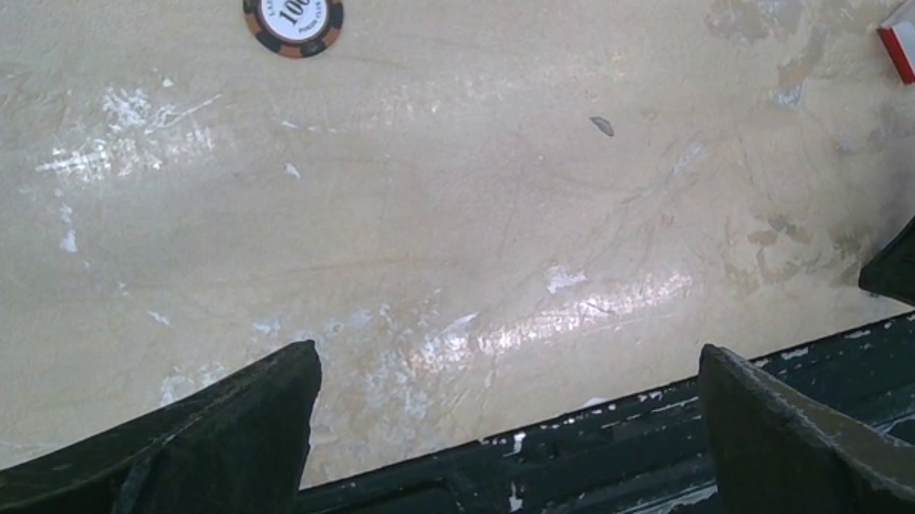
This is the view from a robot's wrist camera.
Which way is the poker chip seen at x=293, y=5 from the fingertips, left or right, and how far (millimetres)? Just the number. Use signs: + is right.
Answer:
-97
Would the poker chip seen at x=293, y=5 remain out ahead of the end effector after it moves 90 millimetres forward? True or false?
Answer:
true
